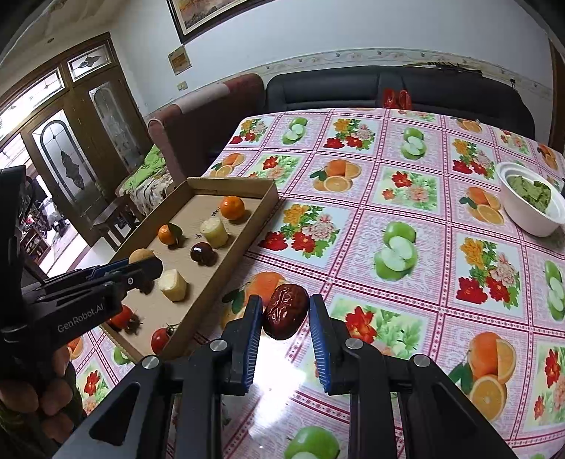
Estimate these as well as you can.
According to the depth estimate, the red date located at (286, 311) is 10.8 centimeters from the camera.
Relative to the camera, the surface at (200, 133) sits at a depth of 130.0 centimeters.
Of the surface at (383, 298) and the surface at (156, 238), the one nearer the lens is the surface at (383, 298).
